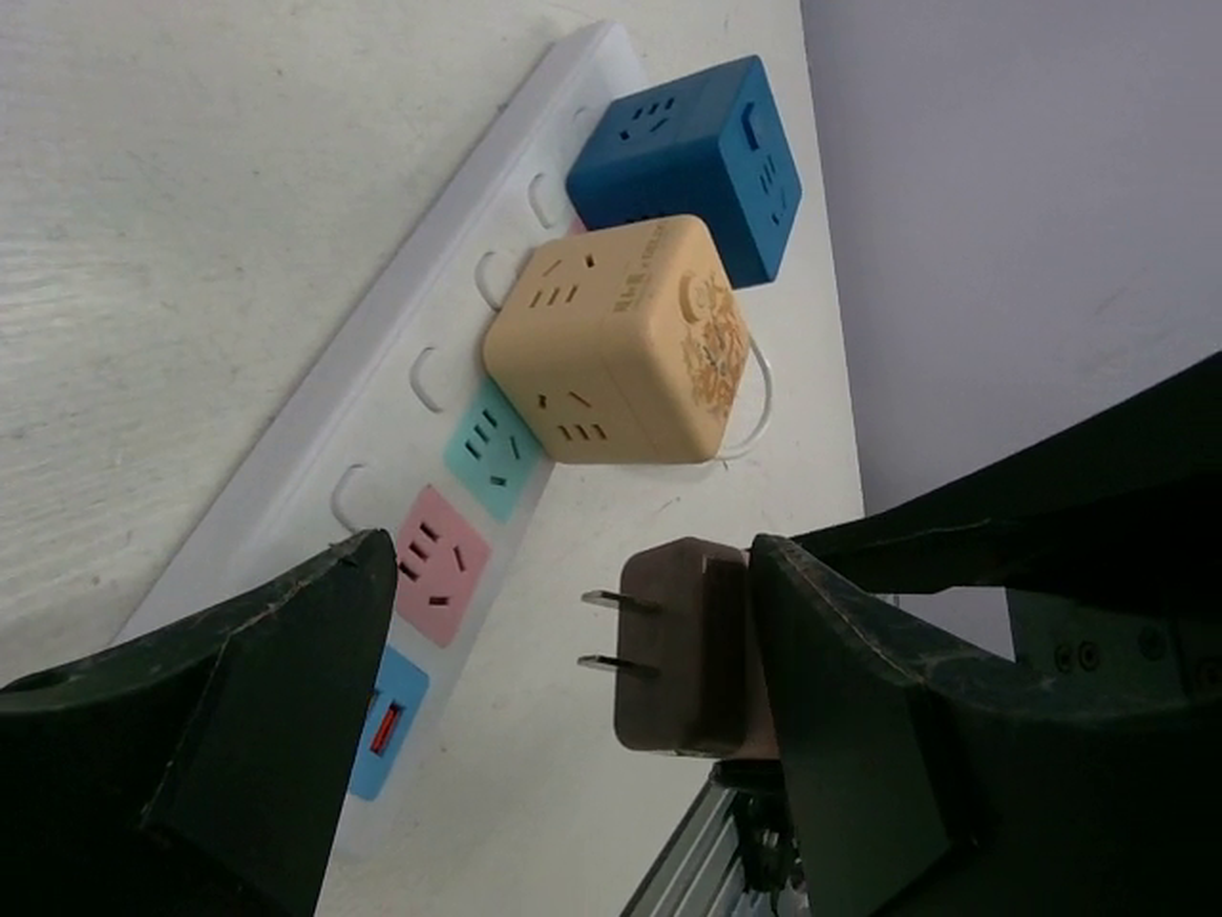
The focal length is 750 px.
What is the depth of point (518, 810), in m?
0.278
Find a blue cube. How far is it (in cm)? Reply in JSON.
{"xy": [694, 144], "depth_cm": 23.5}
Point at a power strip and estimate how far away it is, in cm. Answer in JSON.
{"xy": [396, 438], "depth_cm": 19.7}
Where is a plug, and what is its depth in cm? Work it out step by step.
Pixel: (684, 663)
Edge pixels: (653, 549), (684, 752)
Apparent size = sqrt((684 - 653)**2 + (752 - 549)**2) = 205 px
Real size ~ 4.0 cm
Depth = focal length * real size / apparent size = 750 * 4.0 / 205 = 14.6 cm
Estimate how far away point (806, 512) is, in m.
0.561
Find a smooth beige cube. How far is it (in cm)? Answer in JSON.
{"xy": [617, 342], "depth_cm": 19.5}
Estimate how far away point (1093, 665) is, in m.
0.162
